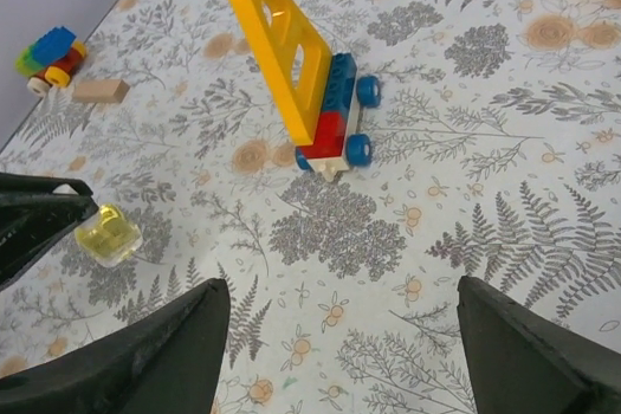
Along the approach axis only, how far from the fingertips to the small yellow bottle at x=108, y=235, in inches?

Approx. 5.6 in.

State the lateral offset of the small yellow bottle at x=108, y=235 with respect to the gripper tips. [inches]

Probably 6.5 in left.

